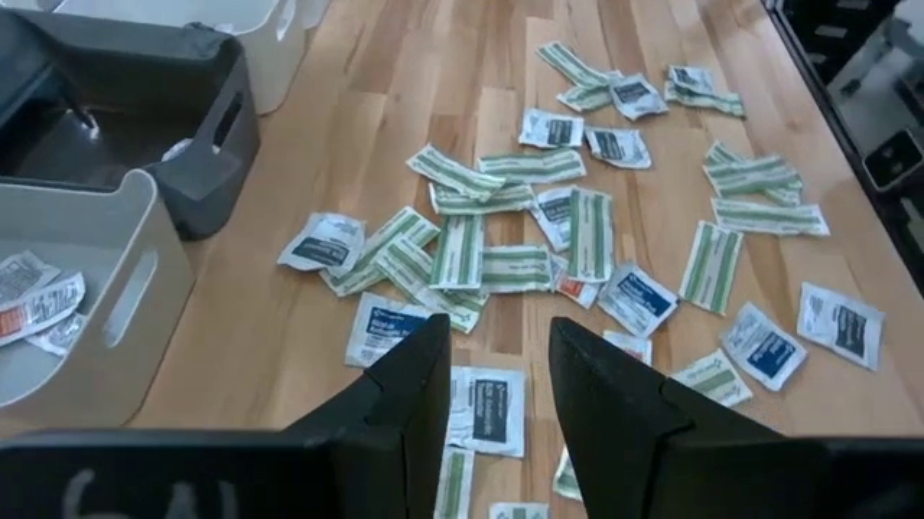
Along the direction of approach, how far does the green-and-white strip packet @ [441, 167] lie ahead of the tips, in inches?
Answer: ~12 inches.
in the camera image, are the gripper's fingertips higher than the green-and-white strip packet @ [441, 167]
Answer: No.
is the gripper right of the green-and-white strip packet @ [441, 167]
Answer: Yes.
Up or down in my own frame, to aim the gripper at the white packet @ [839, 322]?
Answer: Down.
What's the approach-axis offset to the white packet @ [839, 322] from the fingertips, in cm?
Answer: ~21 centimetres.
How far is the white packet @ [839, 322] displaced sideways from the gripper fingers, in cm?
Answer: Right 26 centimetres.
